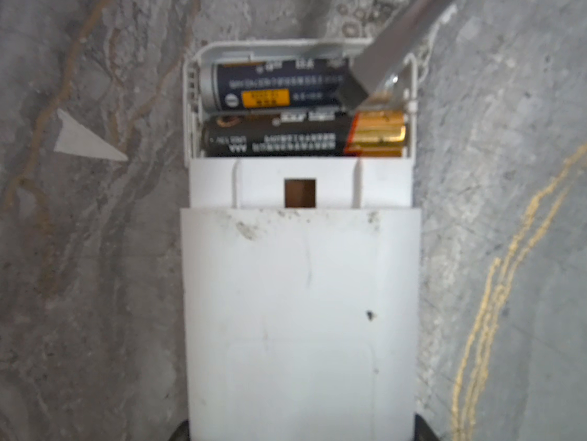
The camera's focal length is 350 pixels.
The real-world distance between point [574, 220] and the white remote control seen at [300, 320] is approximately 3.0 inches.
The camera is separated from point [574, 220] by 3.5 inches.
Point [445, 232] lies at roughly 3.6 inches from the camera.
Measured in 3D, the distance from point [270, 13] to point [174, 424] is 4.1 inches.
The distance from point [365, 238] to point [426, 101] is 1.6 inches.
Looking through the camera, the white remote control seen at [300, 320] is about 2.9 inches away.
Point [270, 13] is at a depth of 3.5 inches.
